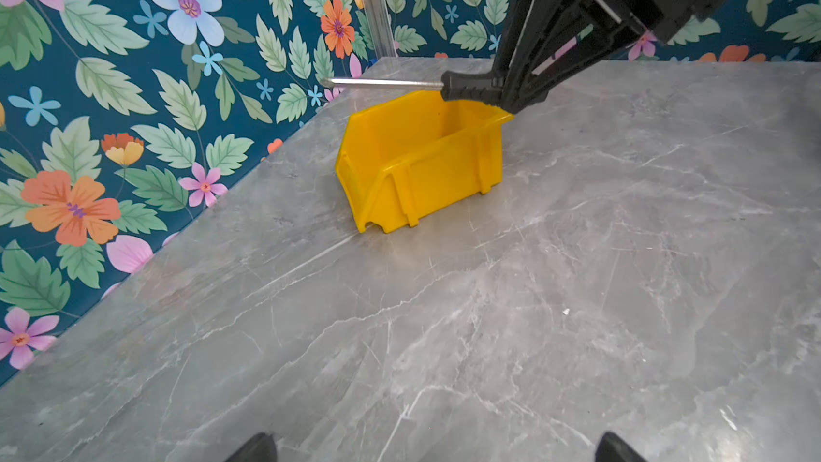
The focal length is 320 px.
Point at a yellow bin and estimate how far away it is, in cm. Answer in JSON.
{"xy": [418, 159], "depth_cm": 31.1}
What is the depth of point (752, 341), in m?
0.231
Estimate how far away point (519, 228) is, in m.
0.336
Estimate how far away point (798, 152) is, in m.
0.339
